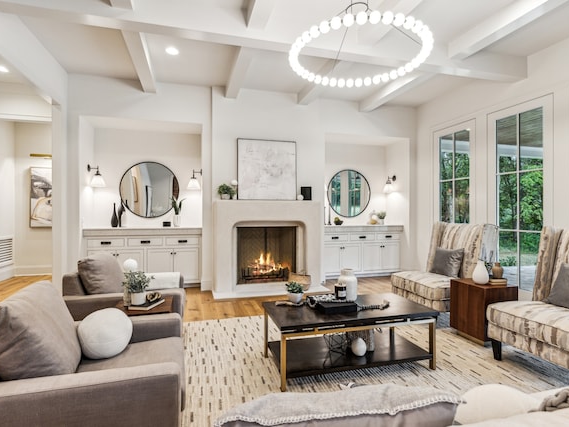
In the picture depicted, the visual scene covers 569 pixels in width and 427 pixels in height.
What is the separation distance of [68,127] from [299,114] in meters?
3.32

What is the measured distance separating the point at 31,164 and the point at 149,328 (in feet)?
17.4

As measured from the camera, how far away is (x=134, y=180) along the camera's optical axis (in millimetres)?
5417

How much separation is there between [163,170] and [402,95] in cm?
412

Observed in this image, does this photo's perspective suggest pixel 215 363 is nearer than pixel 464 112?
Yes

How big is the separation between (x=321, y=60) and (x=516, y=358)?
12.0 feet

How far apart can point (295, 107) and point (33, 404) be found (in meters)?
4.91

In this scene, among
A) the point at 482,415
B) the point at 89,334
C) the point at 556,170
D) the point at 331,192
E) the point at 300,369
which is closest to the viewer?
the point at 482,415

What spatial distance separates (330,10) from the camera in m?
3.07

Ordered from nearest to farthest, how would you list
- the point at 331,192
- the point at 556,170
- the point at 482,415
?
the point at 482,415 < the point at 556,170 < the point at 331,192

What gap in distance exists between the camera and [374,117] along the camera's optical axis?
5868 mm

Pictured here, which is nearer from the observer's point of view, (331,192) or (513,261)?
(513,261)

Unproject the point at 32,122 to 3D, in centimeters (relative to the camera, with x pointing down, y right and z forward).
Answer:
(-145, -401, 519)

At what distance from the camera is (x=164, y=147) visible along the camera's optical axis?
5.57m

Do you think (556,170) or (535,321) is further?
(556,170)

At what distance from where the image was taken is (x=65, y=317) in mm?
1667

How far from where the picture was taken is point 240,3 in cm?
301

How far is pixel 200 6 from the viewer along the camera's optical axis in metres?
2.97

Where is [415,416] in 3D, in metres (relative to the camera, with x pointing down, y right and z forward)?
(0.39, 0.25, 0.65)

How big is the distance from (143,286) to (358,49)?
3029 millimetres

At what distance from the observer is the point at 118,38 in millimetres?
3599

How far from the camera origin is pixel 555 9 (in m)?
3.16

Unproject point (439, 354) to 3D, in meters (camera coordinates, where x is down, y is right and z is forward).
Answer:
(1.18, 1.29, 2.82)
